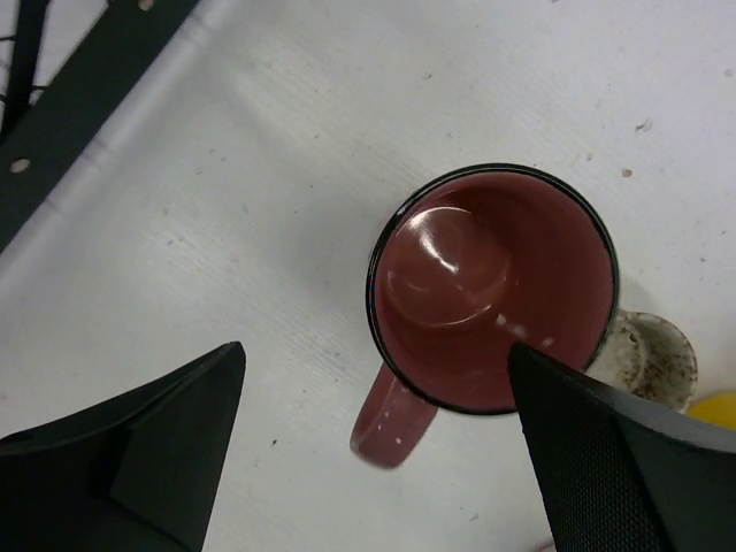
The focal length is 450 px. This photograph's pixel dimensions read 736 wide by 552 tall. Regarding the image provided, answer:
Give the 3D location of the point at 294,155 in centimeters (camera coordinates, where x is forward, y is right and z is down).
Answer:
(25.6, -4.6, -7.2)

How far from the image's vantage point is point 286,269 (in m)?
0.26

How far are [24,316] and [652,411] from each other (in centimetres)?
31.8

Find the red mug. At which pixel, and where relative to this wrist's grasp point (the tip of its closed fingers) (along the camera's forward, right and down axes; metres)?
(495, 289), offset (0.111, 0.069, -0.014)

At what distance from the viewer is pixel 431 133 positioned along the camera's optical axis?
25.5 centimetres

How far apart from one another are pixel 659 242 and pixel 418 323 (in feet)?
0.50

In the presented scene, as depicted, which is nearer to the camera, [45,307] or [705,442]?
[705,442]

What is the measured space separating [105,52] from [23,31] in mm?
31

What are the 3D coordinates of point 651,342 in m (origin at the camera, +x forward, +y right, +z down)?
(0.260, 0.159, 0.034)

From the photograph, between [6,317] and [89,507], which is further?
[6,317]

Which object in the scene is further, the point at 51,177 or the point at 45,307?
the point at 45,307

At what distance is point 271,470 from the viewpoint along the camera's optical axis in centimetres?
28.2

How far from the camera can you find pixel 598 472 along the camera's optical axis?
8.8 cm

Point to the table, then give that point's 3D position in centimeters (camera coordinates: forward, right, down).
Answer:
(231, 173), at (25.6, -8.3, -6.3)

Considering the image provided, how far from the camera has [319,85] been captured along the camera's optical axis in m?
0.25

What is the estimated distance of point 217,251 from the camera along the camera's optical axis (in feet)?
0.86

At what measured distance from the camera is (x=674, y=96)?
25.5 cm

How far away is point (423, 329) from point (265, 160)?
0.13 m

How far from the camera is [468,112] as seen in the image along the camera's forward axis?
25.4 centimetres
